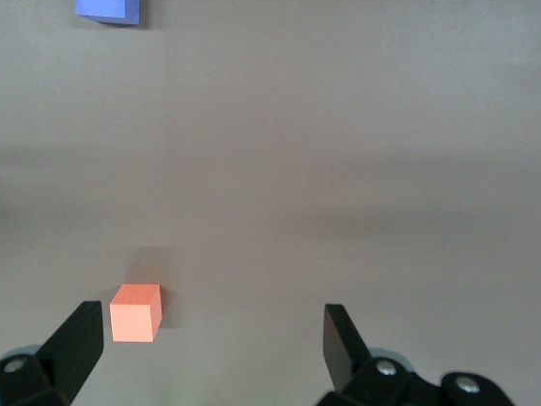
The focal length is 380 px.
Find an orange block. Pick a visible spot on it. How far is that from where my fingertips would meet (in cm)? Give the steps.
Where the fingertips would meet: at (217, 311), depth ≈ 16.4 cm
Orange block: at (136, 303), depth ≈ 55.4 cm
Forward = object depth - fingertip depth = 55.4 - 16.4 = 39.0 cm
Right of the fingertips ≈ -14.4 cm
Down from the fingertips ≈ 13.1 cm
Distance = √(forward² + right² + down²) = √(39.0² + (-14.4)² + 13.1²) = 43.6 cm
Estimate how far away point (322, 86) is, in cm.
52.3
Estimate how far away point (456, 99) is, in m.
0.524
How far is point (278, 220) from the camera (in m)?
0.572
